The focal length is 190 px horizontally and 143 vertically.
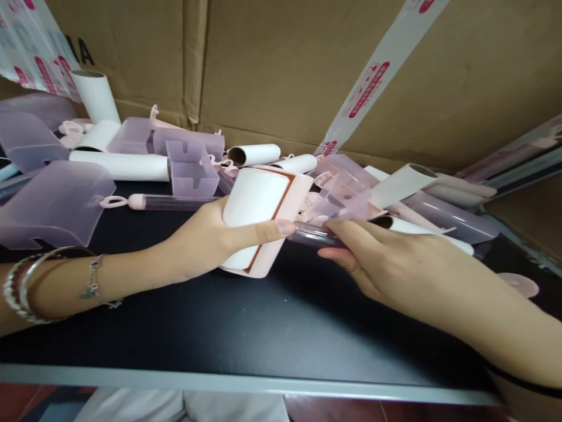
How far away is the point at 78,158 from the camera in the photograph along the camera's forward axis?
156mm

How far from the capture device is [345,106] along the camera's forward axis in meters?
0.324

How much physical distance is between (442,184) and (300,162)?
0.303 m

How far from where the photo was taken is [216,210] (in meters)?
0.142

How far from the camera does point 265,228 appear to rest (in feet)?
0.422

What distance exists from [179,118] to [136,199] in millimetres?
232

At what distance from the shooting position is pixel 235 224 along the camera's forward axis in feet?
0.464

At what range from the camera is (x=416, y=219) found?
346mm

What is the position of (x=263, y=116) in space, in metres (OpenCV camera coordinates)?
(-0.030, -0.211, 0.315)

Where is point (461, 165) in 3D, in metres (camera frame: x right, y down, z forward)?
(0.344, -0.119, 0.470)

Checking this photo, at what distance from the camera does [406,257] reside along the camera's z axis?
5.43 inches

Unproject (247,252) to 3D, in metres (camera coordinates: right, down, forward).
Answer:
(-0.028, 0.046, 0.151)

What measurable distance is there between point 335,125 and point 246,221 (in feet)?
1.020

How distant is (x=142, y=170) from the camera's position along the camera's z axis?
193 millimetres

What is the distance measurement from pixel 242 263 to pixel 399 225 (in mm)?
221

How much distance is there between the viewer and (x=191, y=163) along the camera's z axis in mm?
270
